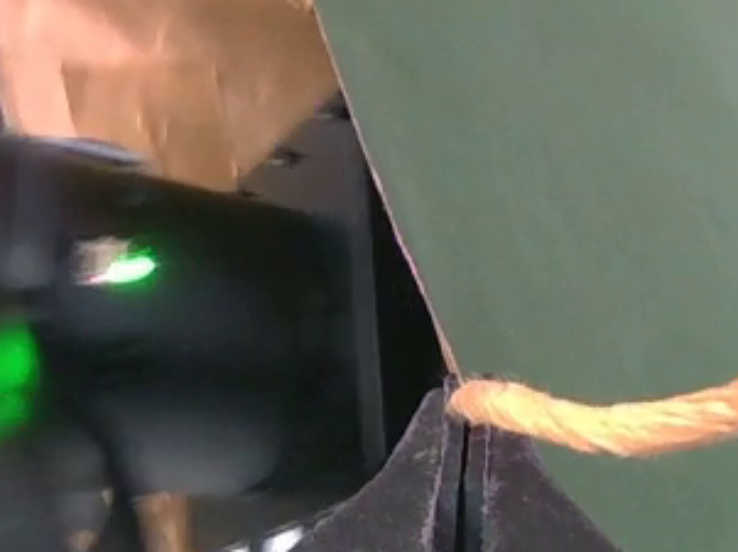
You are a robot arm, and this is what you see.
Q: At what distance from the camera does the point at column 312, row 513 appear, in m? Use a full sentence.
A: The estimated depth of the point at column 312, row 513 from the camera is 0.173 meters.
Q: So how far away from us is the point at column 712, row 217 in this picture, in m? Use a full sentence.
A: The camera is separated from the point at column 712, row 217 by 0.176 meters.
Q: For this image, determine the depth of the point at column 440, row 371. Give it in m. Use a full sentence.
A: Along the camera's viewing axis, the point at column 440, row 371 is 0.171 meters out.
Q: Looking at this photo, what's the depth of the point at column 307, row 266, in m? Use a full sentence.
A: The range from the camera to the point at column 307, row 266 is 0.172 meters.
